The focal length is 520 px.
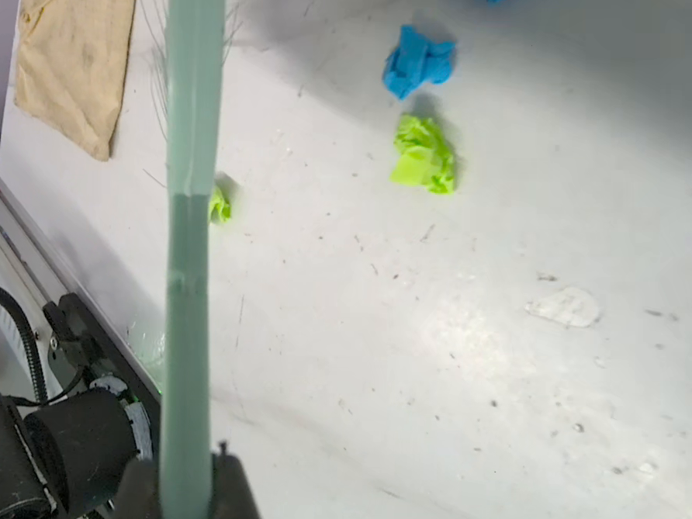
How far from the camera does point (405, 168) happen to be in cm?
20.7

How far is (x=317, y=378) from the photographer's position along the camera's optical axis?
252 millimetres

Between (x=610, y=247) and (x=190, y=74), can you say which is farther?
(x=610, y=247)

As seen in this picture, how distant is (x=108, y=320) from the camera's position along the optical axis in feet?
1.112

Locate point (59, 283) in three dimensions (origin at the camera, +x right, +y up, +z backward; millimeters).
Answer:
(-220, -21, -372)

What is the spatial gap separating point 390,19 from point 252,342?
0.155 metres

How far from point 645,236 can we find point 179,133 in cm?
14.4

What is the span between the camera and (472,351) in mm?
214

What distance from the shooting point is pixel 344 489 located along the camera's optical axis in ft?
0.836

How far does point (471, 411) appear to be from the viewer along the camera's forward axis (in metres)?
0.218

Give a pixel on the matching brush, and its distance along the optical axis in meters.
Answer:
(194,59), 0.084 meters

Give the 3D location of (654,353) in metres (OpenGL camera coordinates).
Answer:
(0.082, -0.023, -0.188)

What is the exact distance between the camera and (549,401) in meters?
0.205

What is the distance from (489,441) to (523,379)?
26mm

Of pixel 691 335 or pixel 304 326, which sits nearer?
pixel 691 335

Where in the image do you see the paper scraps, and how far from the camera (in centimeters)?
[423,156], 20.1 centimeters

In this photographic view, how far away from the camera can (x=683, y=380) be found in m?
0.186

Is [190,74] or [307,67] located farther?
[307,67]

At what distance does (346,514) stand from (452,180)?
0.480ft
